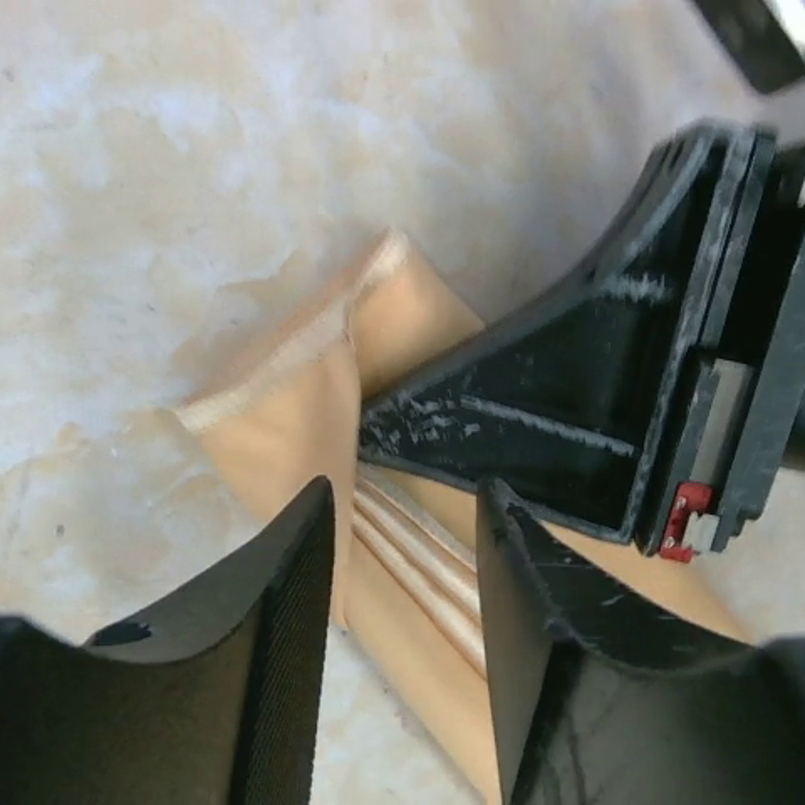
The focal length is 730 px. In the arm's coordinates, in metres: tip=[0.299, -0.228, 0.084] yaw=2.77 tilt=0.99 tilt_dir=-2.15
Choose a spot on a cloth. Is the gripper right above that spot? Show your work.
Cloth: at (272, 418)
Spot straight below the gripper: (335, 488)
Offset right in the image ≈ -0.021 m
Offset up in the image ≈ 0.019 m
Image right, in the arm's axes = (cos(yaw), sin(yaw)) = (cos(2.77), sin(2.77)) = (-0.932, 0.363)
Image up, in the arm's axes = (-sin(yaw), cos(yaw)) = (-0.363, -0.932)
Move = offset right · image right + offset up · image up = -0.021 · (-0.932, 0.363) + 0.019 · (-0.363, -0.932) = (0.013, -0.025) m
New position = tip + move = (0.299, -0.228) + (0.013, -0.025) = (0.312, -0.253) m
Length of the move = √(0.013² + (-0.025)²) = 0.028 m
Lined up (within 0.02 m)? 0.028 ≥ 0.02, so no
